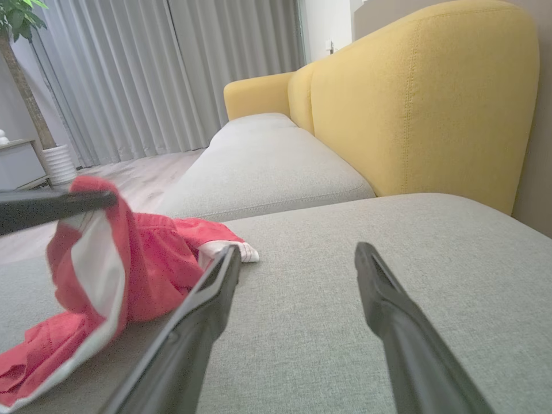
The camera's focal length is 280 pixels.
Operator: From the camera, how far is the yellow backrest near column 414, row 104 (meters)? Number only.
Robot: 0.560
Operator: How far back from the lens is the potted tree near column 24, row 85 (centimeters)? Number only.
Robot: 287.4
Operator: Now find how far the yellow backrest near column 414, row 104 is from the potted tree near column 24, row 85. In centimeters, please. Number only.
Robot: 368.8
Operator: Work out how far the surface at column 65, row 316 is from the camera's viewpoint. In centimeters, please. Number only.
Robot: 25.3
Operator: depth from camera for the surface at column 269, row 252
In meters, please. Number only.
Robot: 0.351
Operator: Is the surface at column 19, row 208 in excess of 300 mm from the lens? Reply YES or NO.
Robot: NO
